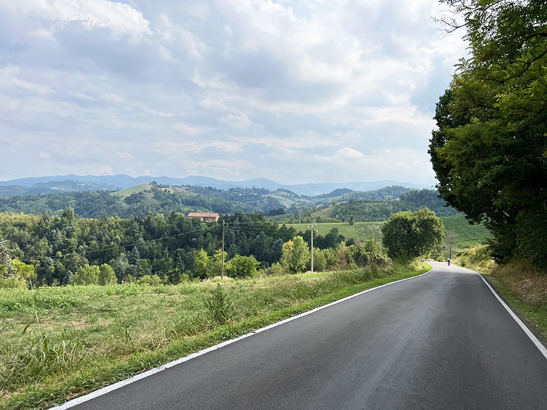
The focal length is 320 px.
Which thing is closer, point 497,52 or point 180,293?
point 497,52

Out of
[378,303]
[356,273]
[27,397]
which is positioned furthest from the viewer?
[356,273]

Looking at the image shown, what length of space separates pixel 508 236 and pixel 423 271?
40.5 ft

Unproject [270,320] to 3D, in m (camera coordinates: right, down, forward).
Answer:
(-0.07, 2.57, 7.16)

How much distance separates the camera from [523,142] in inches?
360

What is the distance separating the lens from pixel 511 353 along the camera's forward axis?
17.7 ft

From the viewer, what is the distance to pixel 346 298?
1076cm

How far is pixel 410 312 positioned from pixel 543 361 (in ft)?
11.7

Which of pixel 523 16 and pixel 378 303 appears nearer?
pixel 523 16

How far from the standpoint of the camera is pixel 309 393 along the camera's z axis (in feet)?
11.8

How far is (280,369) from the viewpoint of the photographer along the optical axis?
4289 millimetres

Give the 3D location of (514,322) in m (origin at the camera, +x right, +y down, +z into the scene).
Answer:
(6.17, 3.00, 8.23)

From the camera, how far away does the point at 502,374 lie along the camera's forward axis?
4.39 metres

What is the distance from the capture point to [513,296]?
1356 centimetres

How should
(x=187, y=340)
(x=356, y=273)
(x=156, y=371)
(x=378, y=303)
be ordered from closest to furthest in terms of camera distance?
(x=156, y=371)
(x=187, y=340)
(x=378, y=303)
(x=356, y=273)

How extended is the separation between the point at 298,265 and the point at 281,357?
69.7 metres

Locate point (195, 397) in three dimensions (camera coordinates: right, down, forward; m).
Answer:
(-0.84, 2.06, 3.44)

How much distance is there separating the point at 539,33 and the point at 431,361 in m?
6.24

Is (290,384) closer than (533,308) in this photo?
Yes

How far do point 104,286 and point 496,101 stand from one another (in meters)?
21.1

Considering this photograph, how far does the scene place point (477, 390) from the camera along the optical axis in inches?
152

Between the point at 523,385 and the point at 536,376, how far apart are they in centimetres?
58

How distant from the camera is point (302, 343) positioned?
5.51 metres
